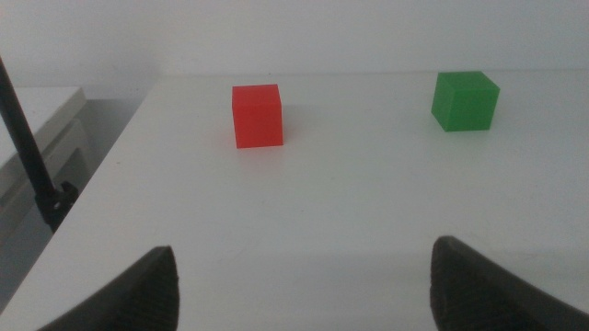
Question: Working left-to-right across the frame, which of the green cube at (467,92) and the red cube at (256,99) gets handled last, the green cube at (467,92) or the red cube at (256,99)?
Answer: the green cube

Question: Counting the green cube at (467,92) and the red cube at (256,99), how many lie further left in the image than the red cube at (256,99): one or none?
Answer: none

